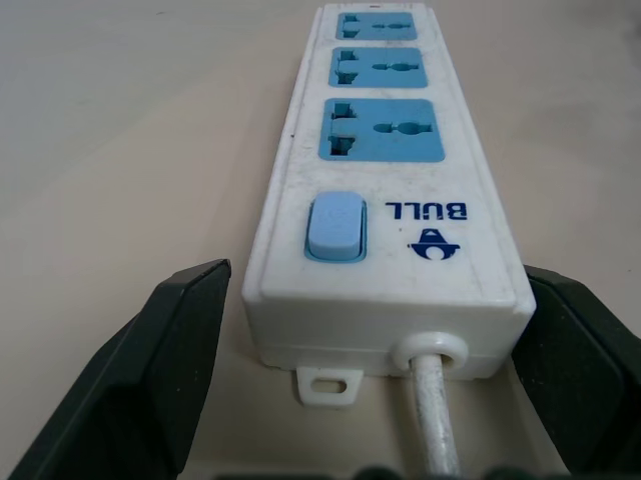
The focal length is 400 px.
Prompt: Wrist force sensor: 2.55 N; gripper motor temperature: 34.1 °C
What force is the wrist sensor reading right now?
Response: The wrist force sensor reads 2.55 N.

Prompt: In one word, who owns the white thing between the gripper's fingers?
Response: Unknown

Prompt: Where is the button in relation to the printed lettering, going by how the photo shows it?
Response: The button is just to the left of the printed lettering.

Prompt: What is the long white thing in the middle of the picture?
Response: A power strip

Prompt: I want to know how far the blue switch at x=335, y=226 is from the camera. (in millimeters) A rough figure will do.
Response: ~81 mm

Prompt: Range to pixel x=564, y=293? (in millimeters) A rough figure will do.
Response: ~75 mm

